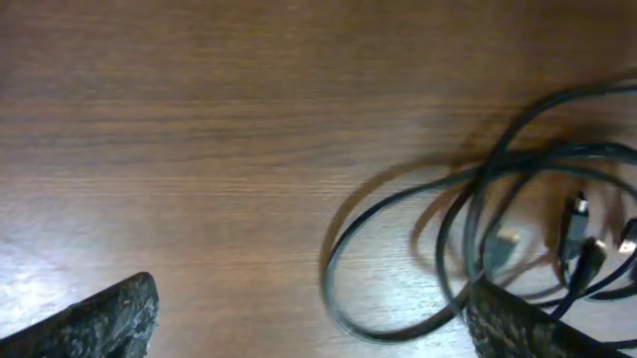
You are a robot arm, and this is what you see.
What's the approach-axis offset to the plug at pixel <573, 225> from the fingertips? Give it in cm.
About 11.8 cm.
The plug at pixel <573, 225>, left of the hand or right of it?
Right.
